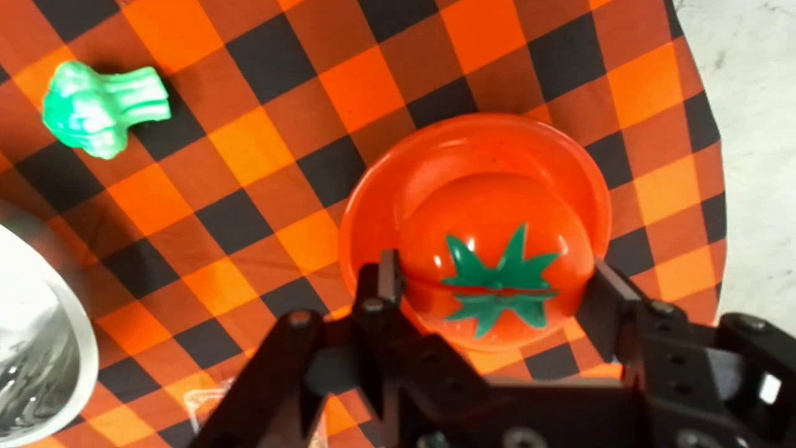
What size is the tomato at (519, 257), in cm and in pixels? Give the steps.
Physical size ~ 5.9 cm
Opposite edges: (404, 274), (591, 247)
Size in the image = sqrt((591 - 404)**2 + (274 - 247)**2) = 189 px
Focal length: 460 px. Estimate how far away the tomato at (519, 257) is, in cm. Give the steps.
Distance from the camera = focal length * physical size / size in the image = 460 * 5.9 / 189 = 14.4 cm
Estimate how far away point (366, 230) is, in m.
0.289
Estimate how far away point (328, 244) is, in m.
0.330
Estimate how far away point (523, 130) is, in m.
0.241
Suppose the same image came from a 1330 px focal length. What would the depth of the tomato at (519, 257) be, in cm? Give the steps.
Distance from the camera = focal length * physical size / size in the image = 1330 * 5.9 / 189 = 41.5 cm
